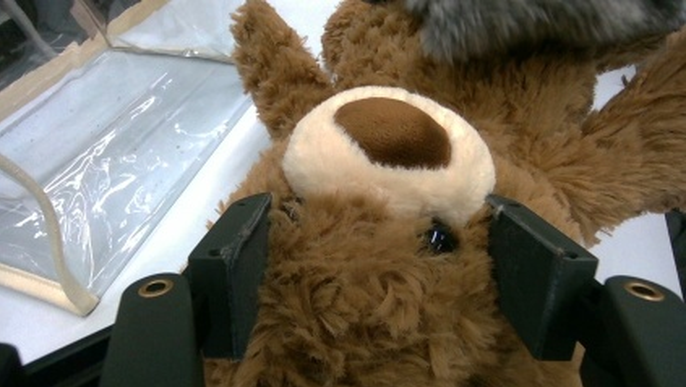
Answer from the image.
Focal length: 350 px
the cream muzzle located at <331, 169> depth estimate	94 millimetres
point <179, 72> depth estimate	333 millimetres
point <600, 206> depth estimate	120 millimetres
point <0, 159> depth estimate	144 millimetres
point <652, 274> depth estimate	184 millimetres
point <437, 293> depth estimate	86 millimetres
